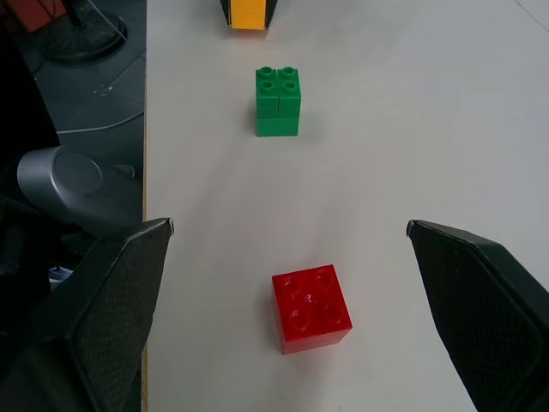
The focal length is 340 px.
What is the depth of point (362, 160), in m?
0.238
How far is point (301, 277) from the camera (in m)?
0.155
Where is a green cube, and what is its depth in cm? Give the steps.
Location: (288, 76)
Endpoints: (288, 66), (289, 117)
Apparent size = sqrt((289 - 288)^2 + (117 - 66)^2) = 51 px
Actual size ≈ 3.4 cm
Depth = focal length * actual size / apparent size = 340 * 3.4 / 51 = 22.7 cm
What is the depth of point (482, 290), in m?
0.068
